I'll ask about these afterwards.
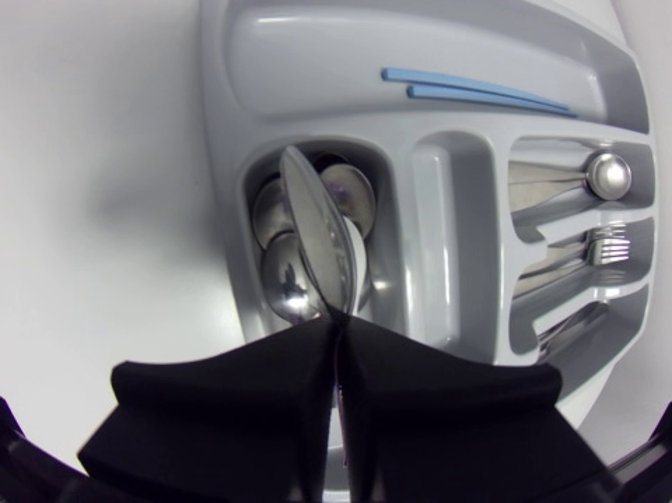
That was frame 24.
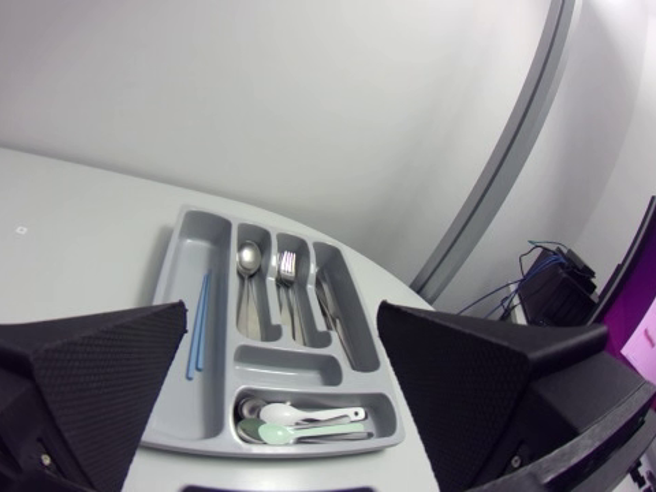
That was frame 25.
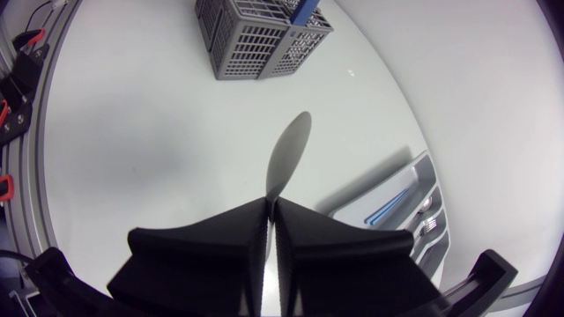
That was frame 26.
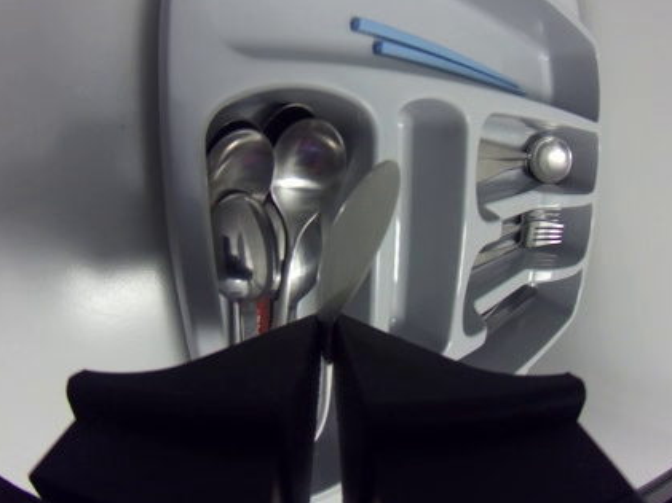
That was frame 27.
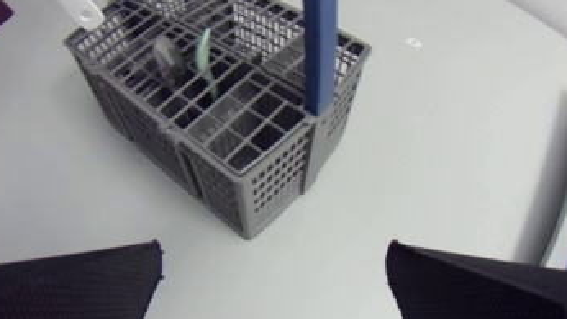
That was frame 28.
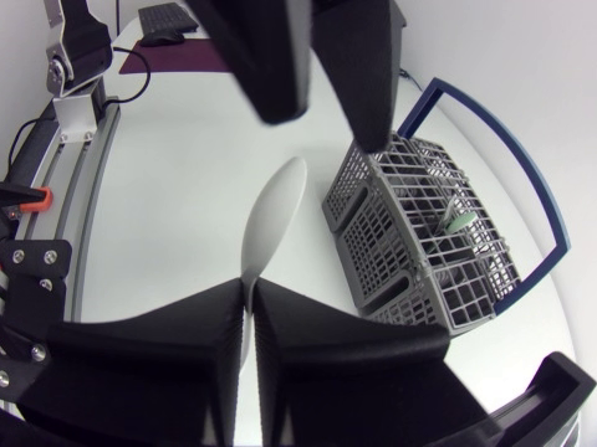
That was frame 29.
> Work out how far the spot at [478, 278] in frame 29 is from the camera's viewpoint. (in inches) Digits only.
8.3
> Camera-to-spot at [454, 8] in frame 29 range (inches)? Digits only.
23.8
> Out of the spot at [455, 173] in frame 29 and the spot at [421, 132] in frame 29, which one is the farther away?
spot at [421, 132] in frame 29
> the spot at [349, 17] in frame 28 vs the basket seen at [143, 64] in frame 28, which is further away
spot at [349, 17] in frame 28
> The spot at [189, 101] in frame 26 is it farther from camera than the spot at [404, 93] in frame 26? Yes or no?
No.
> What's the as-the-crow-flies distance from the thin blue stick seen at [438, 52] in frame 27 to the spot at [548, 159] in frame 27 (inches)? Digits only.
6.5
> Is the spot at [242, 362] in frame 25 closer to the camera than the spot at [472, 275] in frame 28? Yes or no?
No.
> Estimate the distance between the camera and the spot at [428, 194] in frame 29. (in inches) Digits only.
10.7
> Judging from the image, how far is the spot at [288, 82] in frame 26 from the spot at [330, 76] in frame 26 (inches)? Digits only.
4.8
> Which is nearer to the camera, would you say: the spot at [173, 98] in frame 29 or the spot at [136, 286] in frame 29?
spot at [136, 286] in frame 29
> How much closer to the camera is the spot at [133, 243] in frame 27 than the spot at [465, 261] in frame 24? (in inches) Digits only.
1.7
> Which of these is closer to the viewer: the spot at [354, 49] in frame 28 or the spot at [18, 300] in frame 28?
spot at [18, 300] in frame 28
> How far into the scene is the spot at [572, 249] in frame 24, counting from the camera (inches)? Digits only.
8.4
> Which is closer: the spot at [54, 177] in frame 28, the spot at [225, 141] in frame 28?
spot at [225, 141] in frame 28
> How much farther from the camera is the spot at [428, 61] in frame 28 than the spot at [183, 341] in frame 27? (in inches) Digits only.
11.8
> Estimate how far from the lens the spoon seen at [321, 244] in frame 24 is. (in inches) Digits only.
3.8
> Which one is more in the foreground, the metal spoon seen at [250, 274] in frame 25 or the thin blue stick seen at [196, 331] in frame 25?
thin blue stick
